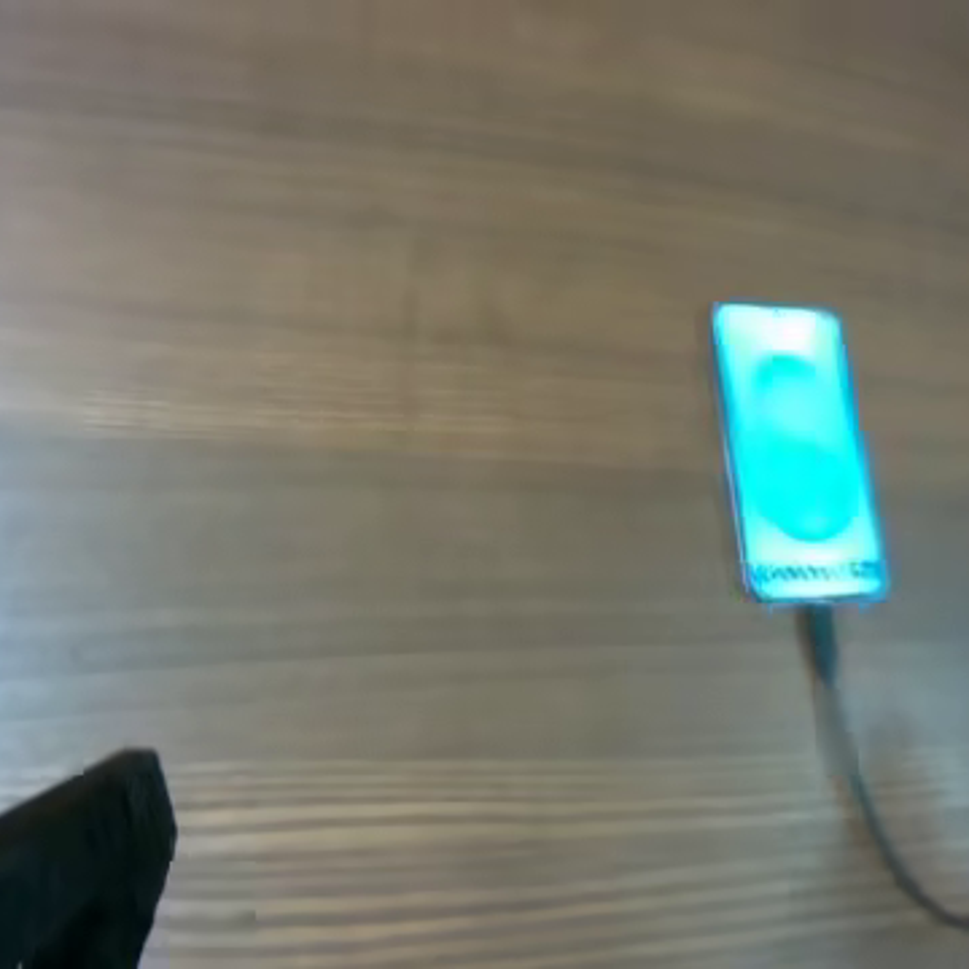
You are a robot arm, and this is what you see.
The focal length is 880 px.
The forward distance from the fingertips along the tool axis to the phone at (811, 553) is 27.4 centimetres.
To line the gripper up with the phone, it needs to move 9.5 centimetres to the right.
